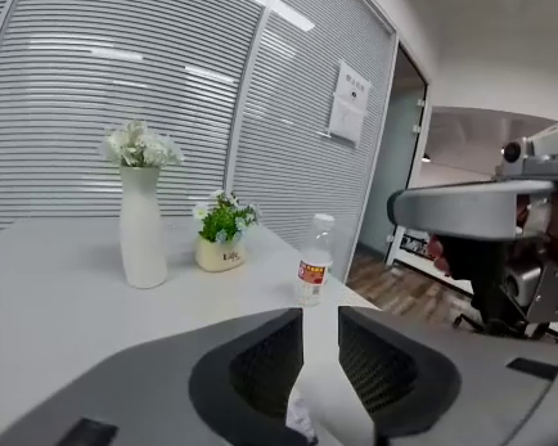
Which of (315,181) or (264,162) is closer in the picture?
(264,162)

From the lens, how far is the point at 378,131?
134.2cm

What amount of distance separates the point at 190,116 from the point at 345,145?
37.86 inches

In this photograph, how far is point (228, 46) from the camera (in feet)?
2.205

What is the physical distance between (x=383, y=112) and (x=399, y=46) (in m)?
0.809

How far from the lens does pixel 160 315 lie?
31.6 centimetres

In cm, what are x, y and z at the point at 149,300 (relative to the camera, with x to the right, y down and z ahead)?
(-25.4, 14.9, 34.6)

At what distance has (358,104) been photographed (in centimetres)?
112.4

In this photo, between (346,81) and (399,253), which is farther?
(399,253)

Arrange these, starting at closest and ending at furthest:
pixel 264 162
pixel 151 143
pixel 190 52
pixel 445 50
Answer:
pixel 151 143
pixel 190 52
pixel 264 162
pixel 445 50

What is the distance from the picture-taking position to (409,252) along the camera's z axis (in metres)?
2.520

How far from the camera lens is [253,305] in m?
0.383

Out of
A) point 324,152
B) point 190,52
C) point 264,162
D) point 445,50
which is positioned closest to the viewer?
point 190,52

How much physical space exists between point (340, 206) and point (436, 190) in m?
1.353

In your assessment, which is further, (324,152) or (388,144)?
(388,144)

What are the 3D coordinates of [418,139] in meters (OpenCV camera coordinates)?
(1.642, -1.013, 1.813)

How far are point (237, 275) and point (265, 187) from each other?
634 mm

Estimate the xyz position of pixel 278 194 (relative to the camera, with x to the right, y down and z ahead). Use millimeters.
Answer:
(-6, -157, 1080)

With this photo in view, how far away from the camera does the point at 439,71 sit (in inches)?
60.08

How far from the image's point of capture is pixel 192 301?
14.48 inches

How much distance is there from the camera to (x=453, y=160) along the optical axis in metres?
2.972

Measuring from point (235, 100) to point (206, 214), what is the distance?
65.6cm

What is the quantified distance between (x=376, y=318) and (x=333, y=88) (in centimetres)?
131.1
